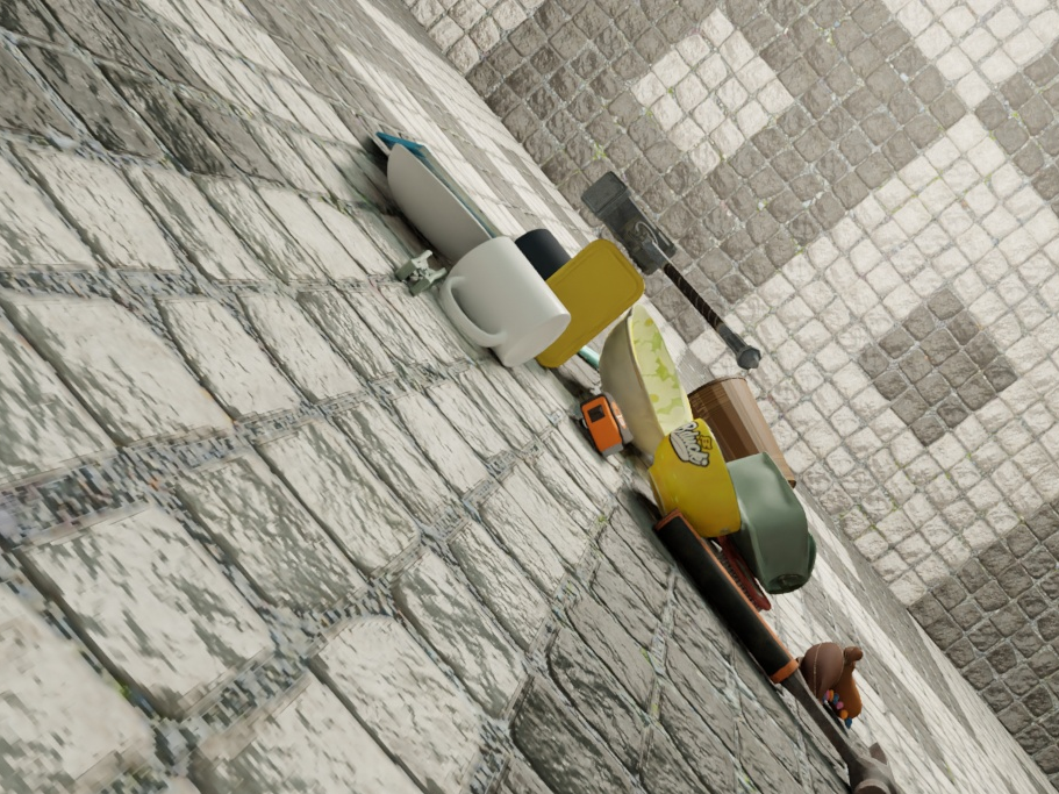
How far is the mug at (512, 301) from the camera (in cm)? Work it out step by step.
Endpoints: (462, 256), (540, 353)
Actual size ≈ 10.9 cm
Size in pixels = sqrt((540 - 462)^2 + (353 - 256)^2) = 124 px
Focal length ≈ 1070 px
Distance from the camera = focal length * actual size / size in pixels = 1070 * 10.9 / 124 = 94.1 cm
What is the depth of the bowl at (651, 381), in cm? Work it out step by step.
Endpoints: (639, 303), (651, 459)
Actual size ≈ 17.7 cm
Size in pixels = sqrt((651 - 639)^2 + (459 - 303)^2) = 156 px
Distance from the camera = focal length * actual size / size in pixels = 1070 * 17.7 / 156 = 121.4 cm
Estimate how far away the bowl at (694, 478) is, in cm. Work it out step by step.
Endpoints: (675, 428), (715, 537)
Actual size ≈ 11.5 cm
Size in pixels = sqrt((715 - 675)^2 + (537 - 428)^2) = 116 px
Distance from the camera = focal length * actual size / size in pixels = 1070 * 11.5 / 116 = 106.1 cm
